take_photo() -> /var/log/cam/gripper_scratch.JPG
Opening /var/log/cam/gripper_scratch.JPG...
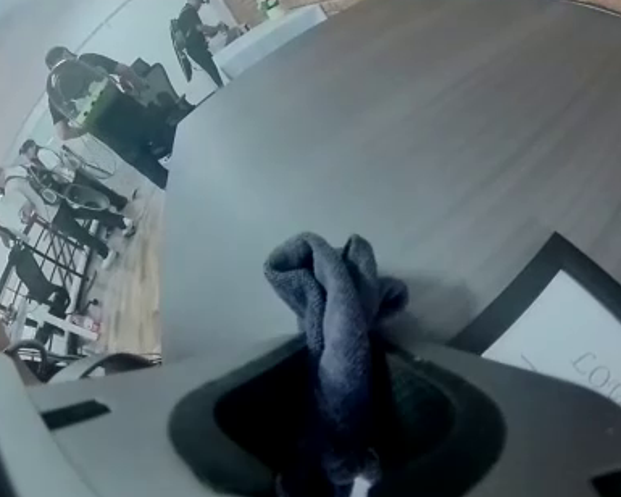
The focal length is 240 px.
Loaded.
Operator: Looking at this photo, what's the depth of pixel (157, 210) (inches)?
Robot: 94.9 inches
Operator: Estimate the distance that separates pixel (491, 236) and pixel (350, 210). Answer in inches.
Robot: 4.1 inches
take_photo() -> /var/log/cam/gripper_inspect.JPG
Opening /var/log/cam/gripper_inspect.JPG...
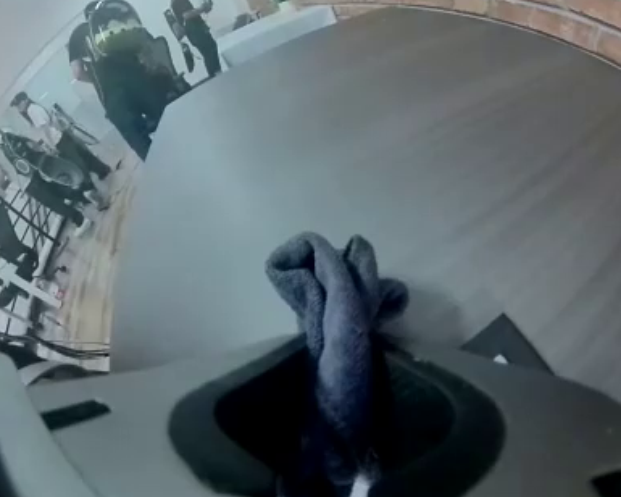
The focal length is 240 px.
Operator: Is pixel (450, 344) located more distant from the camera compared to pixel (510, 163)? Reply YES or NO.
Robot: NO
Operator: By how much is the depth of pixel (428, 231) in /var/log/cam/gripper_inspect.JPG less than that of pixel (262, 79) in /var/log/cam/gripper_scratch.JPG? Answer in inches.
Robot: 12.6 inches
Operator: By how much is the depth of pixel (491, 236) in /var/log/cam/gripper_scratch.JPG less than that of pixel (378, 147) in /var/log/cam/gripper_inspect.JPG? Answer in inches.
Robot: 3.6 inches
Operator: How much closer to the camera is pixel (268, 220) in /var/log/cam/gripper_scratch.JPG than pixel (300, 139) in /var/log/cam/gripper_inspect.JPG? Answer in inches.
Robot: 1.4 inches
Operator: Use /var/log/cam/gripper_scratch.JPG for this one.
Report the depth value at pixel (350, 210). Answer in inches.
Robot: 7.4 inches
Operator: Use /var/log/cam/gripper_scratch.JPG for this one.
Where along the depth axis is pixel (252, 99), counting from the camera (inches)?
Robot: 17.0 inches
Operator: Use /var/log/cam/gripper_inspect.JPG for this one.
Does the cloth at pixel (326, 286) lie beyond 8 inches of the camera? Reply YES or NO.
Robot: NO
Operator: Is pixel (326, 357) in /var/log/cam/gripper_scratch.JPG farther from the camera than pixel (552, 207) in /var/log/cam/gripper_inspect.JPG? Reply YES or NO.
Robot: NO
